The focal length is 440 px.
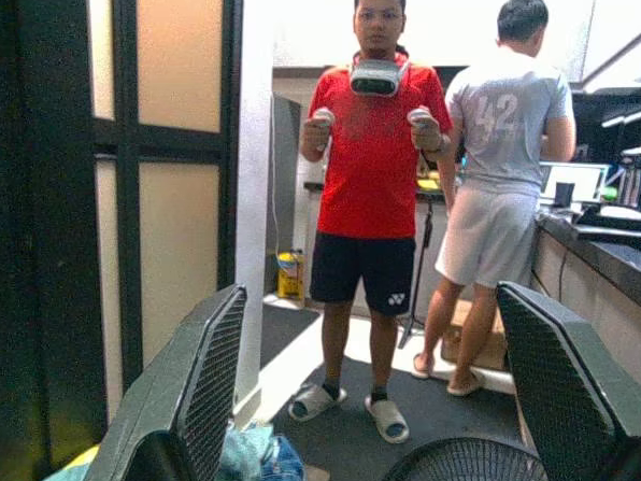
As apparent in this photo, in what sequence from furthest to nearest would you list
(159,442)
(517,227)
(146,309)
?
1. (517,227)
2. (146,309)
3. (159,442)

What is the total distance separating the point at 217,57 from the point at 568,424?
1240 millimetres

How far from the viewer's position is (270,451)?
0.548 m

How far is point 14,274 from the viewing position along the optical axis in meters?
0.470

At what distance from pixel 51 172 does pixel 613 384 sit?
56.5cm

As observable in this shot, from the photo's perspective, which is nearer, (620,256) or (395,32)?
(620,256)

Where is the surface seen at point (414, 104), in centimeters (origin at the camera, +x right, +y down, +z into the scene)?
(29.7, -42.6, 137.0)

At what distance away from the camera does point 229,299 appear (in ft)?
0.331

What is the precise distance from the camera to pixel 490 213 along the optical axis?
161.3 centimetres

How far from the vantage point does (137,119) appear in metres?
0.962

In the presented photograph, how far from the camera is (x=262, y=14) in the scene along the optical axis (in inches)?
51.55

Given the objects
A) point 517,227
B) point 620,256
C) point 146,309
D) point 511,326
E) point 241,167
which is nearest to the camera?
point 511,326

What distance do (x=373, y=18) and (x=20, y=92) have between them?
43.00 inches

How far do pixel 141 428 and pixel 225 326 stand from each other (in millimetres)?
30

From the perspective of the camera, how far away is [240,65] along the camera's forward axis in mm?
1216

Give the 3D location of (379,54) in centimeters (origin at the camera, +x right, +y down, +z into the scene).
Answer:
(18.4, -58.3, 136.2)

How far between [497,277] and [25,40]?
159.5cm

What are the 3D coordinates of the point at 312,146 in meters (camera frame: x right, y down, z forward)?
(-0.024, -0.280, 1.311)

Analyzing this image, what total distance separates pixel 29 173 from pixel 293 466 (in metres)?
0.468

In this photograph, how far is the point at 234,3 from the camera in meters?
1.168

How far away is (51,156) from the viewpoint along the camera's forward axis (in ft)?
1.626

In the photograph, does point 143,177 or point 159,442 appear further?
point 143,177

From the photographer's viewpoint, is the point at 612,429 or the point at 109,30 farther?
the point at 109,30
